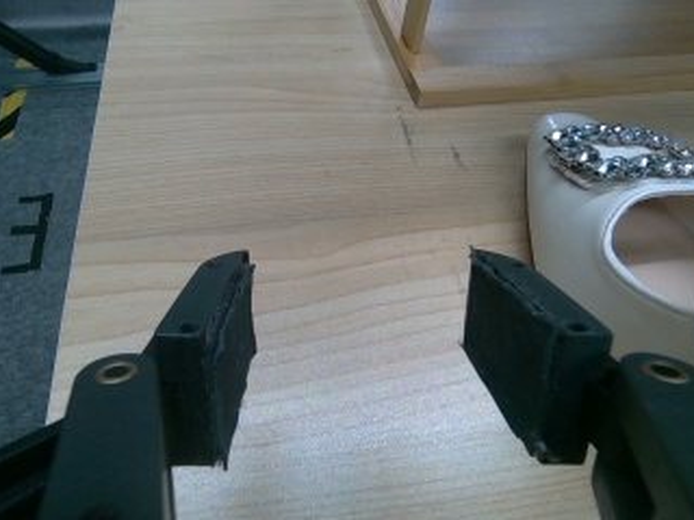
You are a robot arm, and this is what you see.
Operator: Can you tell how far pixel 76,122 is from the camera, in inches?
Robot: 44.6 in
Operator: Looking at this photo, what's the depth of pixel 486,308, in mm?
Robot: 95 mm
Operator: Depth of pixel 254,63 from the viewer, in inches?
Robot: 10.1 in
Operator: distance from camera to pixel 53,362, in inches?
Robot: 30.9 in
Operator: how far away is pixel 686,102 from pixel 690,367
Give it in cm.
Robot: 26.4 cm
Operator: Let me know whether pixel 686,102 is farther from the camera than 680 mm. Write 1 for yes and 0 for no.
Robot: 0
